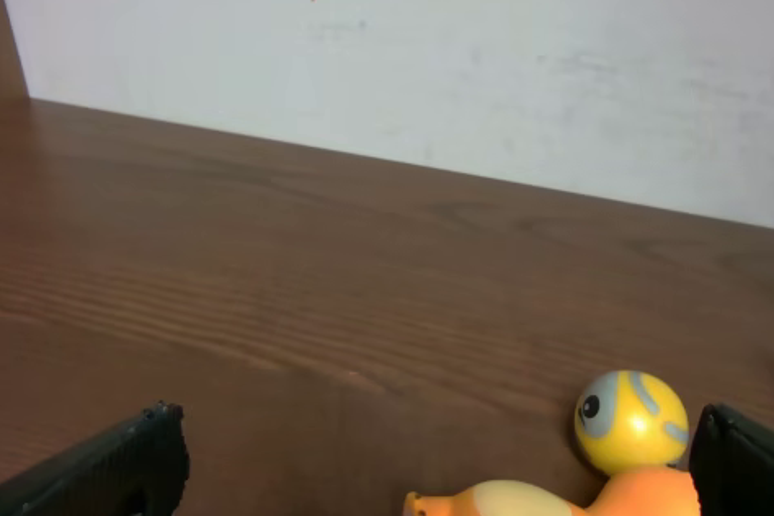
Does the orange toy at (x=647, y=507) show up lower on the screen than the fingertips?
yes

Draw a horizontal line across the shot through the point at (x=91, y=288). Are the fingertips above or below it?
below

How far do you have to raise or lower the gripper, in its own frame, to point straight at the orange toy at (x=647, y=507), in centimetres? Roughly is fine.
down: 12 centimetres

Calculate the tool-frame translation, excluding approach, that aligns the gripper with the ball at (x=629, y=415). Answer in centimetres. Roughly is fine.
right: 10 centimetres, down: 12 centimetres

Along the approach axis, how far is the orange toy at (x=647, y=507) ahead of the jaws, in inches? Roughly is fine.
3 inches

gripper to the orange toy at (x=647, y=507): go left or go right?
right

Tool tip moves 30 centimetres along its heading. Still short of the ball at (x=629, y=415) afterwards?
no

